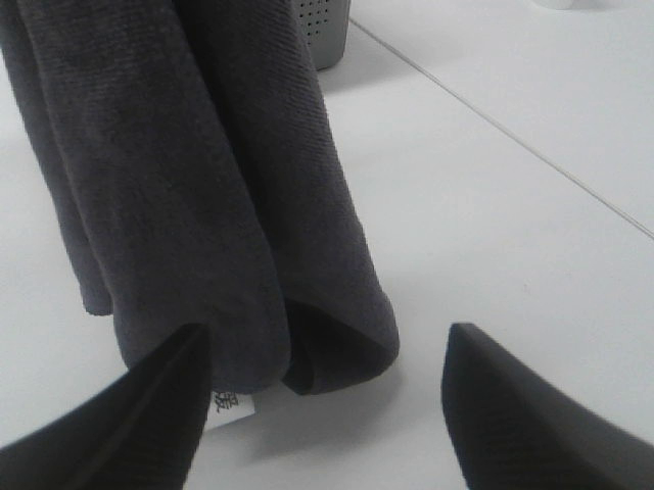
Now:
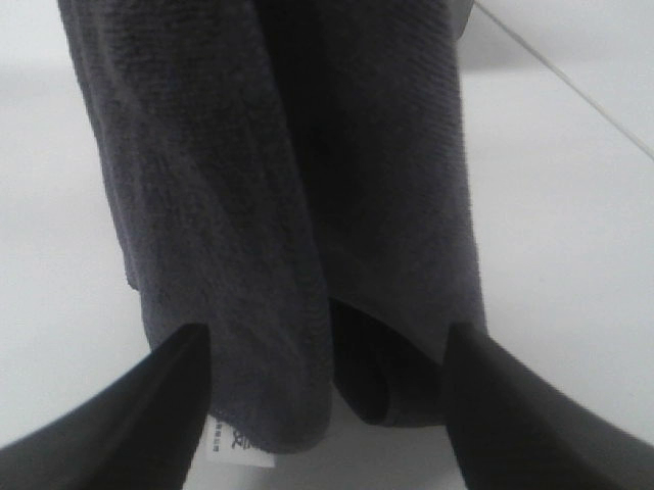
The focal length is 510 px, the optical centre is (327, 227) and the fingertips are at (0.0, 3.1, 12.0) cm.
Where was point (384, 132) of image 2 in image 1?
[274, 149]
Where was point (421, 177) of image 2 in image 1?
[305, 177]
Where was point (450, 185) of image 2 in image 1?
[326, 180]
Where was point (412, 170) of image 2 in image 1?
[297, 173]
